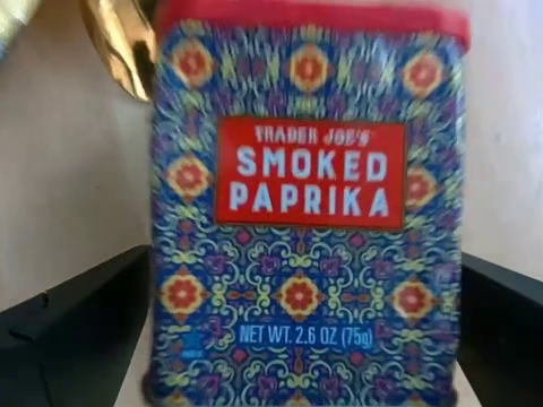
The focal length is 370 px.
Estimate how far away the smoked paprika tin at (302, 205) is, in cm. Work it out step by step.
True size ~ 5.8 cm
Edges: (152, 200), (460, 211)
Size in pixels = sqrt((460 - 152)**2 + (211 - 200)**2) = 308 px
Distance from the camera = focal length * true size / size in pixels = 370 * 5.8 / 308 = 7.0 cm
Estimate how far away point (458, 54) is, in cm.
7.0
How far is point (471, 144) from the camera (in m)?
0.122
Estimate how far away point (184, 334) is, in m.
0.068
